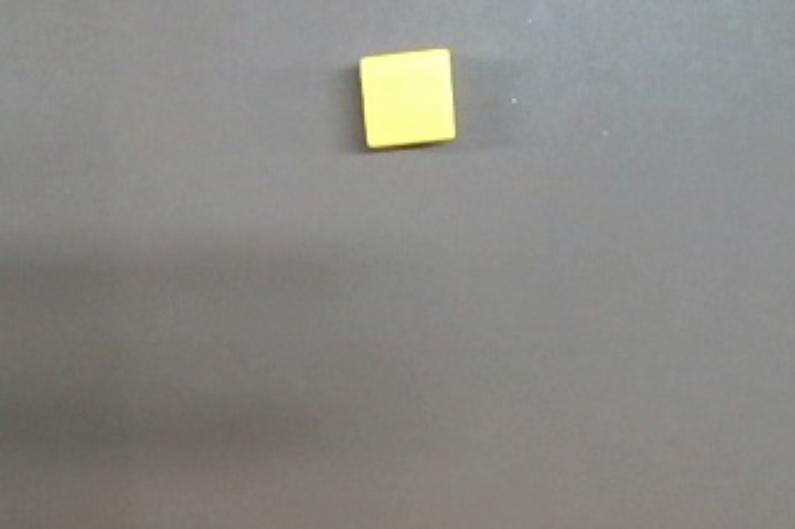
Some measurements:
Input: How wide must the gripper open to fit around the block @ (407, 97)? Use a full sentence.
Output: Side to side, the width of the block @ (407, 97) is about 5.5 centimeters.
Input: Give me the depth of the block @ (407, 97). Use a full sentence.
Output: The estimated depth of the block @ (407, 97) from the camera is 53.4 centimeters.
